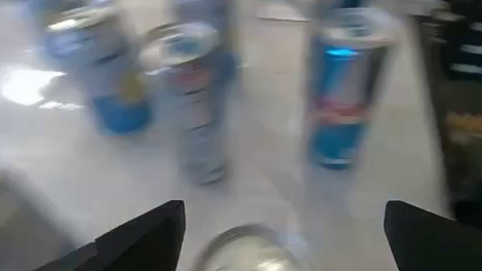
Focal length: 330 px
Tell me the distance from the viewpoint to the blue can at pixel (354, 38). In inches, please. 9.0 in
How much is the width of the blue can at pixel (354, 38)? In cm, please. 5.3 cm
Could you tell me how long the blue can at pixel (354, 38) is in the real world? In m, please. 0.139 m
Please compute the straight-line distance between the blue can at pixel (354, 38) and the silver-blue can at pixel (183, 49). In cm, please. 11.8 cm
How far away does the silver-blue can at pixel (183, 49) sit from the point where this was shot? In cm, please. 22.4 cm
